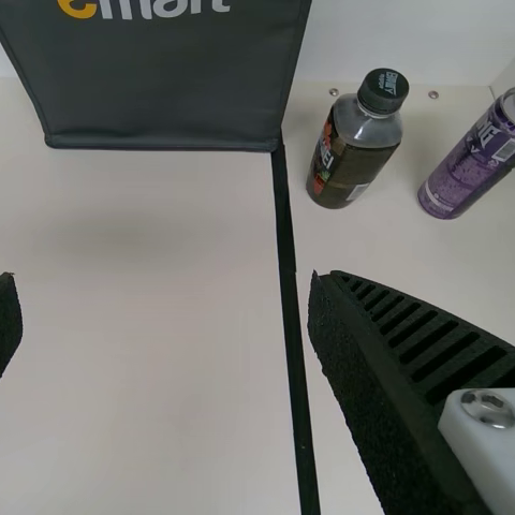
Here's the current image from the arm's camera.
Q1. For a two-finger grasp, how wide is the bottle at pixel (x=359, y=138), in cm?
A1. 7.1 centimeters

